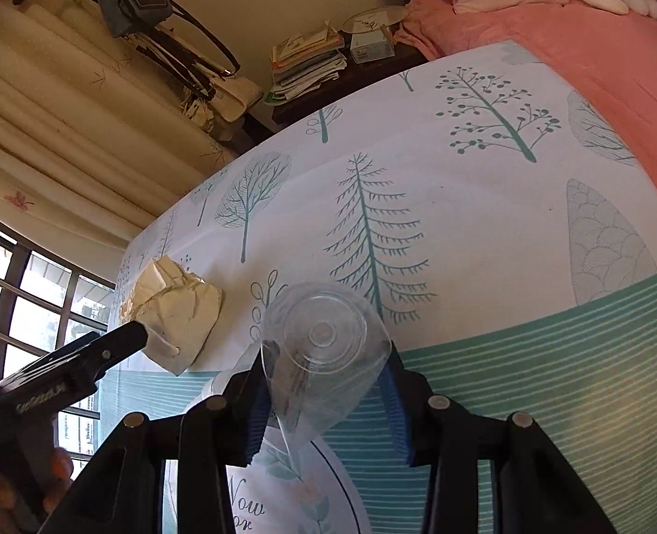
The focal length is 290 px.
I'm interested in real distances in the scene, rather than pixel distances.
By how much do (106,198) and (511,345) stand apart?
67.4cm

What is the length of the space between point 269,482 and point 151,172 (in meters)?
0.662

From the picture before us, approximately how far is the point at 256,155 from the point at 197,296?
182 millimetres

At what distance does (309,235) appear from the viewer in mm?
215

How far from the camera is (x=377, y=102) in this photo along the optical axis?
0.240 m

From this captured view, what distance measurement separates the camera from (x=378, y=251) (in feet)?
0.583

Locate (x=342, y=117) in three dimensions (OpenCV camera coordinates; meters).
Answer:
(0.014, -0.147, 0.256)

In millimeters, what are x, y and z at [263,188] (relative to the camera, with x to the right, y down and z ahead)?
(-65, -79, 275)

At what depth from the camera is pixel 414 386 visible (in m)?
0.082

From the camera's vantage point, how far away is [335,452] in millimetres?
139

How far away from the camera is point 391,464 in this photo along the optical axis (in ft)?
0.398

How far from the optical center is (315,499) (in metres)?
0.130

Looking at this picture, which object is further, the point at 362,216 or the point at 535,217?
the point at 362,216

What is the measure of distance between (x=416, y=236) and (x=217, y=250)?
0.647ft

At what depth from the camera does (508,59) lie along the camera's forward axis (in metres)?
0.178

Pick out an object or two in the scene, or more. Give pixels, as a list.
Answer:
- clear plastic cup [323,346]

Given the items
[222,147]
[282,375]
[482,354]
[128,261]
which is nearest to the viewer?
[282,375]

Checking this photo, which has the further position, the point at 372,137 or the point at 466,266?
the point at 372,137
